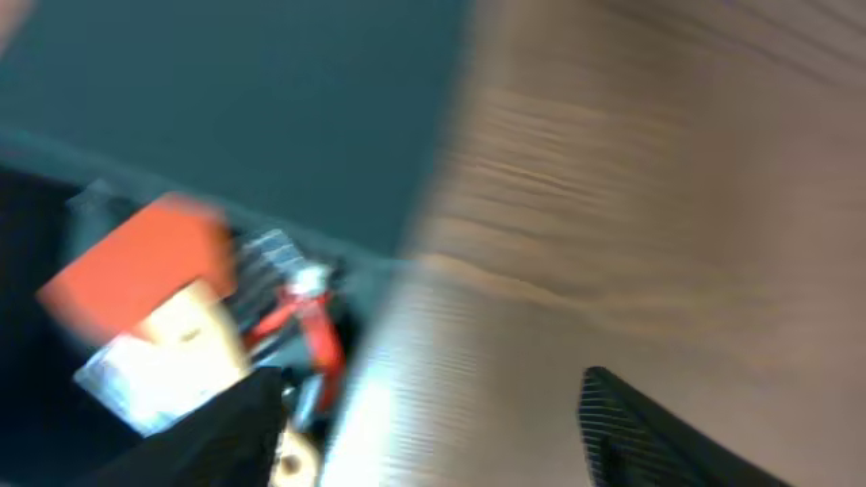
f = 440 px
1. From the camera's view, to catch the pliers located at (310, 325) before it topples sideways into the scraper located at (142, 276), put the support on its right or left side?
left
2. An arm moving in from the image's left side grabs the first object it reaches horizontally. Which is it, the scraper located at (142, 276) or the pliers located at (310, 325)?
the scraper
3. To find the lid located at (244, 110) in a copy of this photo flipped top-to-bottom, should you look on the left or right?
left
4. Plotting raw top-origin pixel (x, y) centers on a standard y-up chart, which point sits nearer the chart's top, the scraper located at (142, 276) or the lid located at (244, 110)?
the scraper
